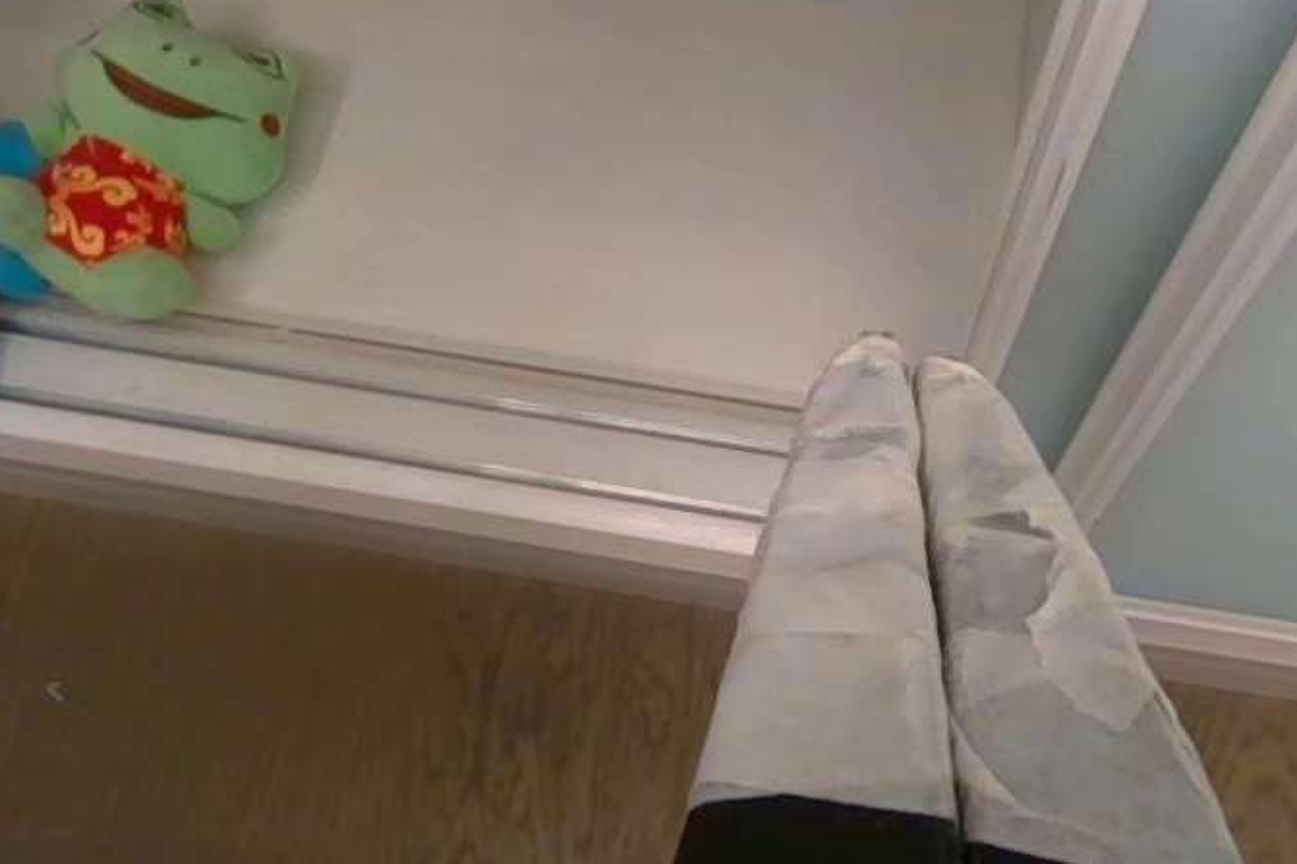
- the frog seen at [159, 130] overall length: 0.172 m
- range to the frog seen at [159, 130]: 0.710 m
